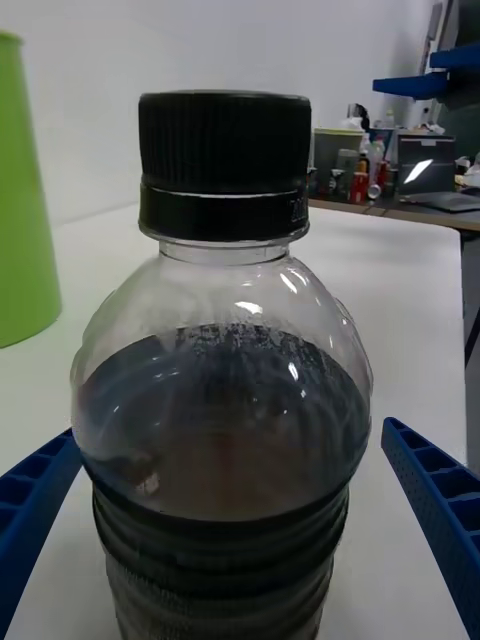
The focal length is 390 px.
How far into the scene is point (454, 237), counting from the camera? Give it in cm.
Maybe 67.6 cm.

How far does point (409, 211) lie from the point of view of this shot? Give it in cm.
Point (409, 211) sits about 145.0 cm away.

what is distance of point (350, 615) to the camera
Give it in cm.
It's about 15.8 cm away.

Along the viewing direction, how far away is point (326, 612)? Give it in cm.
Around 15.9 cm.

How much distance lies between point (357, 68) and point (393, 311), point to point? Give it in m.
It's about 1.922 m.

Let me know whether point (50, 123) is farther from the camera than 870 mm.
No.

